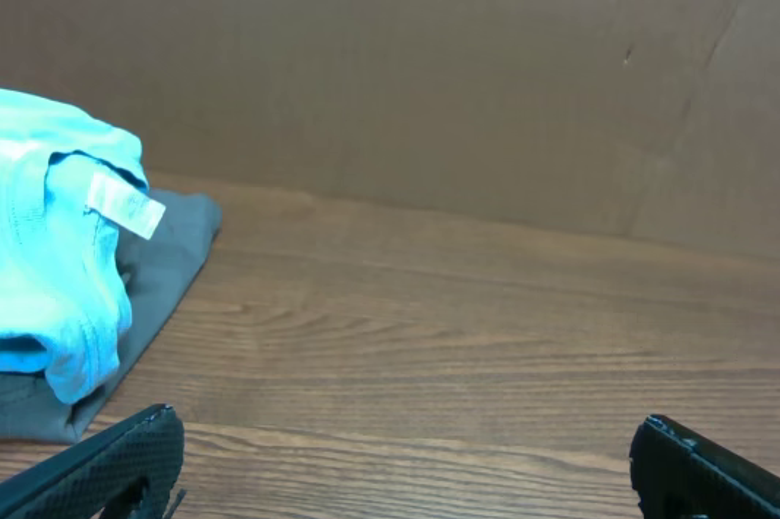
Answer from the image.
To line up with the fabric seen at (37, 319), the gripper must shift left.
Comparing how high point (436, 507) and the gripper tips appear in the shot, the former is lower.
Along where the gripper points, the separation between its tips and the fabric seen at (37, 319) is 12.3 centimetres.
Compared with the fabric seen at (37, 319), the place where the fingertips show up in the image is lower.
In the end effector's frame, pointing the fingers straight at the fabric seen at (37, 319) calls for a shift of 18.2 centimetres to the left and 5.3 centimetres down.
